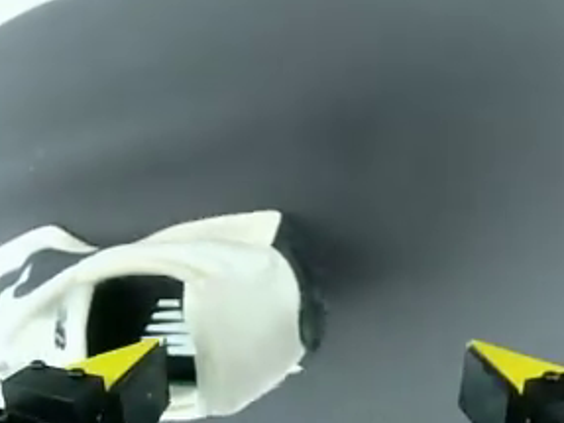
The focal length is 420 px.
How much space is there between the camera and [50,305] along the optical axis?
0.541 feet

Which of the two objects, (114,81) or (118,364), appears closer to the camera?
(118,364)

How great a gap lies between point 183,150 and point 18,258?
0.130m

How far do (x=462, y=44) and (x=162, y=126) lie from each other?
18.5 centimetres

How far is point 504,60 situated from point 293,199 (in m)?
0.149

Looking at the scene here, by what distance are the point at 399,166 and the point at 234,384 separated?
5.64 inches

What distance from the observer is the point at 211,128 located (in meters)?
0.234

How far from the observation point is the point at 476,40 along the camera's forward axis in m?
0.209

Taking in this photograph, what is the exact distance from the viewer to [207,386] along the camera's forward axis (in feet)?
0.447

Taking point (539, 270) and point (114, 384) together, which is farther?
point (539, 270)

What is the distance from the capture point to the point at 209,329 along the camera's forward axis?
13.7cm

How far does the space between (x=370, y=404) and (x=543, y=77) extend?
223mm

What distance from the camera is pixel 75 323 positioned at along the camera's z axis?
6.36 inches

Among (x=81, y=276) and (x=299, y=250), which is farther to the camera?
(x=299, y=250)

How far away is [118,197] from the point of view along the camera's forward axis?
9.67 inches

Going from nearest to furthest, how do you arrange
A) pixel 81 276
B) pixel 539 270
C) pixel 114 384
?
pixel 114 384 → pixel 81 276 → pixel 539 270

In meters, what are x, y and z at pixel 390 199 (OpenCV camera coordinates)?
(0.059, -0.006, 0.221)

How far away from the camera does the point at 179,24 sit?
236mm

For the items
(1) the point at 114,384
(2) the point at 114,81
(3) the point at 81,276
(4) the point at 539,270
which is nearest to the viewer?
(1) the point at 114,384

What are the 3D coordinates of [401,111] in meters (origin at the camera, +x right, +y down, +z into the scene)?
(0.066, -0.055, 0.218)

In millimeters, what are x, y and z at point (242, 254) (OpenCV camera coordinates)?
(-15, 16, 156)

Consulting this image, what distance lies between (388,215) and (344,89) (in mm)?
74

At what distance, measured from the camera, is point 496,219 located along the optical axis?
21.2 centimetres
